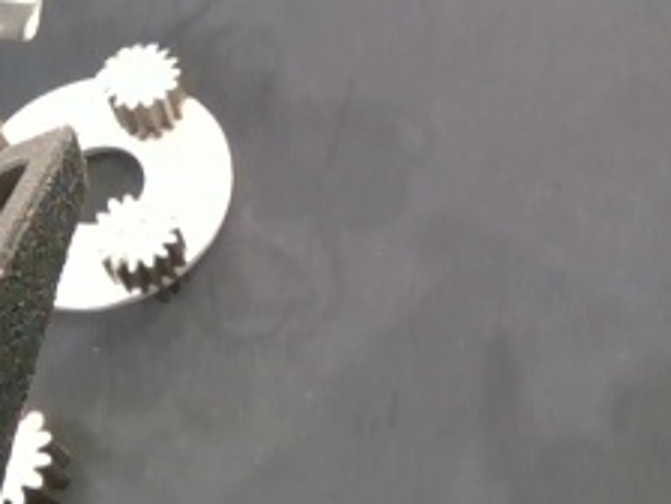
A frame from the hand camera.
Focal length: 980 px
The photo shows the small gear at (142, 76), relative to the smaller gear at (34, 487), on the right.
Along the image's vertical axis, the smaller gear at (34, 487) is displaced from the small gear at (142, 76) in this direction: down.
